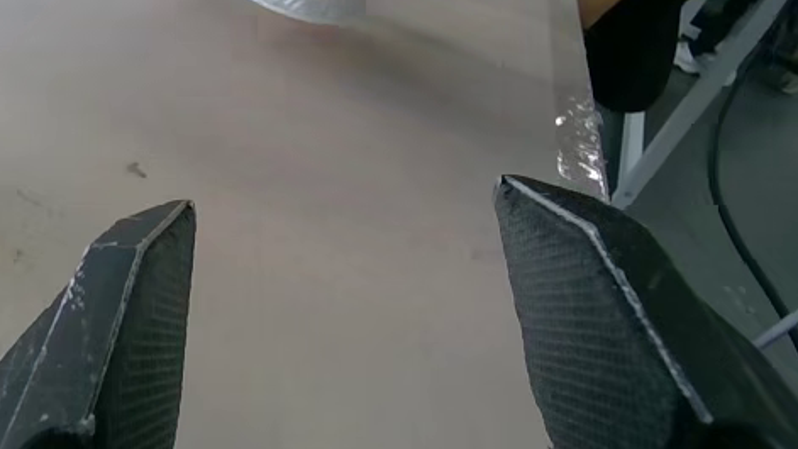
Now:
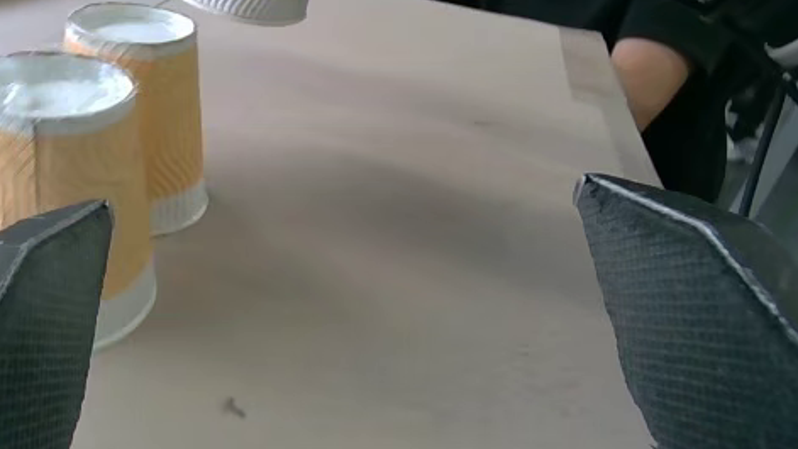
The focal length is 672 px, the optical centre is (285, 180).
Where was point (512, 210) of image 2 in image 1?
[433, 47]
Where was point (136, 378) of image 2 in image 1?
[50, 137]
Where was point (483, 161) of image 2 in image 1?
[417, 3]
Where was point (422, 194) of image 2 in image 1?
[351, 22]
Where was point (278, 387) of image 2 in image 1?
[181, 157]
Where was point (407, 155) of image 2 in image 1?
out of view
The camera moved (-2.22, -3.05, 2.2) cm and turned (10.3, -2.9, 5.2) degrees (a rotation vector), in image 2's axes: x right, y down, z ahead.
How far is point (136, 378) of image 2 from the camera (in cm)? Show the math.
In image 1: (50, 137)
Lens distortion: small
Without the rotation = (50, 137) rotated by (-10.3, 2.9, -5.2) degrees = (89, 278)
Parallax in y = 278 - 378 = -100 px
Pixels from centre = 278 - 180 = 98 px
Depth = (focal length * move down - pixels from centre * move ahead) / parallax = (672 * (-3.05) - 98 * 2.2) / (-100) = (-2049.6 - 215.6) / (-100) = -2265.2 / (-100) = 22.7 cm
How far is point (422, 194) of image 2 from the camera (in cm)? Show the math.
In image 1: (351, 22)
Lens distortion: small
Without the rotation = (351, 22) rotated by (-10.3, 2.9, -5.2) degrees = (374, 138)
Parallax in y = 138 - 194 = -56 px
Pixels from centre = 138 - 180 = -42 px
Depth = (focal length * move down - pixels from centre * move ahead) / parallax = (672 * (-3.05) - (-42) * 2.2) / (-56) = (-2049.6 - (-92.4)) / (-56) = -1957.2 / (-56) = 35.0 cm
